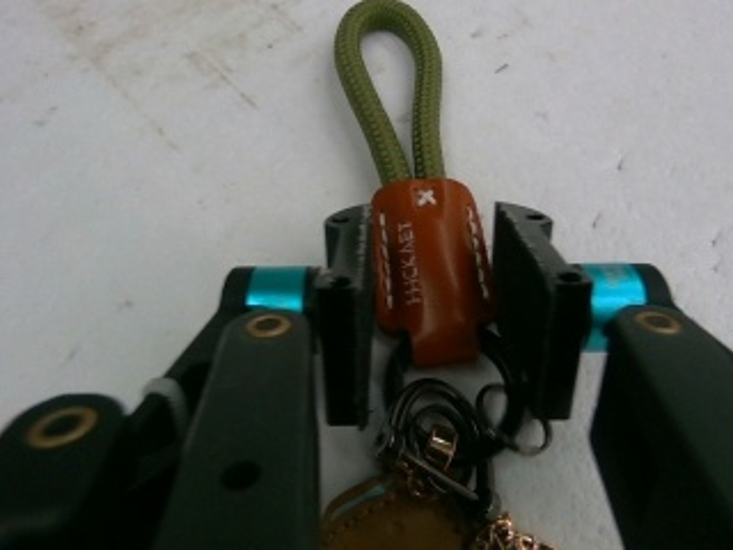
Input: What's the depth of the surface at [124, 152] in this frame?
Output: That's 12.5 cm.
Input: How far are the surface at [207, 182] and the surface at [445, 427] from each other?
Output: I get 7.8 cm.
Input: I need to know: is the surface at [152, 184] nearer the camera than the surface at [571, 507] is? Reply YES or NO.
Output: NO.
Input: Does the surface at [445, 427] appear deeper in the image than the surface at [207, 182]? Reply YES or NO.
Output: NO.
Input: What's the depth of the surface at [507, 161] in this frame?
Output: Depth: 12.1 cm.
Input: From this vantage point, how far off is the surface at [422, 30]?
Output: Its depth is about 13.4 cm.
Input: How far is it from the surface at [422, 30] over to the surface at [152, 184]?
Output: Straight line: 8.1 cm.
